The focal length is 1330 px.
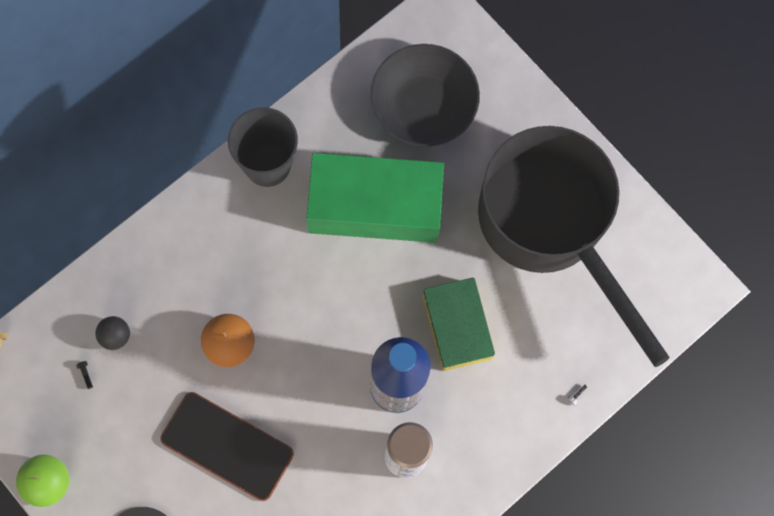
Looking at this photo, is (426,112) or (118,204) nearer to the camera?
(426,112)

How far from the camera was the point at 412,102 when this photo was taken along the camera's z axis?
1.76 m

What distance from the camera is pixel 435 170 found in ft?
5.48

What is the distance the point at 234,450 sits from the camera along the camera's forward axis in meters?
1.64

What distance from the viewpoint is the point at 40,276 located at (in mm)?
2400

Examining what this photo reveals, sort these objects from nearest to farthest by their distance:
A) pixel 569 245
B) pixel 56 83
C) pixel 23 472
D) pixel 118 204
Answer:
1. pixel 23 472
2. pixel 569 245
3. pixel 56 83
4. pixel 118 204

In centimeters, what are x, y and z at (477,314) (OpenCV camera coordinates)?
(11.4, 7.1, 166.3)

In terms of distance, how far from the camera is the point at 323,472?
1642 mm

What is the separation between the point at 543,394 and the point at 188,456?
0.45 metres

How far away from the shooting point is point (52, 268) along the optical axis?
241.1 cm

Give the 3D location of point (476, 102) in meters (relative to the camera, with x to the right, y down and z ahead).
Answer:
(0.116, -0.203, 1.732)

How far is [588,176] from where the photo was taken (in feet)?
5.71

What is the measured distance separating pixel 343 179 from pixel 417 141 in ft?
0.41

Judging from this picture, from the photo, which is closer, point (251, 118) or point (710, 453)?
point (251, 118)

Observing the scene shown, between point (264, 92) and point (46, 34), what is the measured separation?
769 mm

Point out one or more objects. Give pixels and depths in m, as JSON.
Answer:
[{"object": "bolt", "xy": [85, 373], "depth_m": 1.656}, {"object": "ball", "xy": [112, 333], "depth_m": 1.637}]

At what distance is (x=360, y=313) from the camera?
1693 mm

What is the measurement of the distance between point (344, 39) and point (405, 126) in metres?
1.03
